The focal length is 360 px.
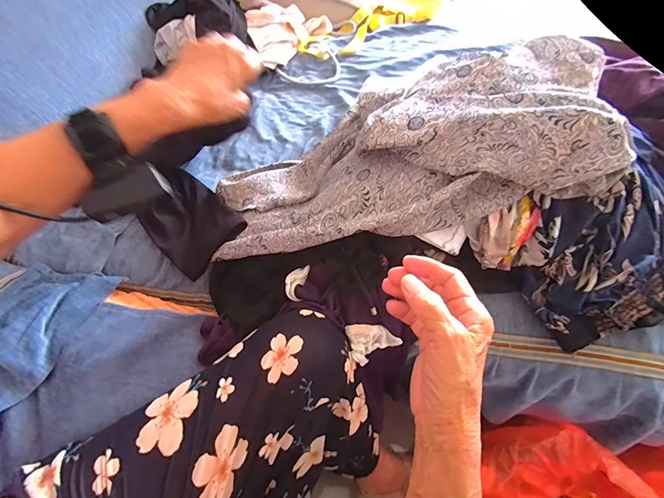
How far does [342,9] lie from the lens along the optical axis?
89.3cm

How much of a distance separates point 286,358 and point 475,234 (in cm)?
26.9

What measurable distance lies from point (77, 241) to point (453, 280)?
0.533 meters

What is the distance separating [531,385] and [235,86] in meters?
0.510

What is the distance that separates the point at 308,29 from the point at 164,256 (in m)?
0.680

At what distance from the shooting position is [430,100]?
43.5 cm

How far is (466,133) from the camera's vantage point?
0.393 m

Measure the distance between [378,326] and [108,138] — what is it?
336 millimetres

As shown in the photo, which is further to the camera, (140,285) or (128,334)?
(140,285)

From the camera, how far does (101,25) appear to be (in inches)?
27.24

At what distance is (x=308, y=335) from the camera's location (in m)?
0.378

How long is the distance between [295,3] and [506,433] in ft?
3.335

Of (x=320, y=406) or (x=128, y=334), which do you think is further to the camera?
(x=128, y=334)

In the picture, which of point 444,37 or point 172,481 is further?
point 444,37

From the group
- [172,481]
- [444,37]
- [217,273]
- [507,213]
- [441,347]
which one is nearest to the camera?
[441,347]

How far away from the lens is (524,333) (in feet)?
1.498

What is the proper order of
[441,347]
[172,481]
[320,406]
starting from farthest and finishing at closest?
[320,406] → [172,481] → [441,347]

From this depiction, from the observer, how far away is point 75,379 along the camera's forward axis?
0.416 m

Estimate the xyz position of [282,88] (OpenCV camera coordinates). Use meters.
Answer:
(-0.109, -0.351, 0.780)

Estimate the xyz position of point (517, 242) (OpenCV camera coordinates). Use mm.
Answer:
(226, -8, 435)

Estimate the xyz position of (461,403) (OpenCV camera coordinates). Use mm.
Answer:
(89, 106, 245)

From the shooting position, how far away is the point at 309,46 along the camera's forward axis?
838 mm

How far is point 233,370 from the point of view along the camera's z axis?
36.7cm
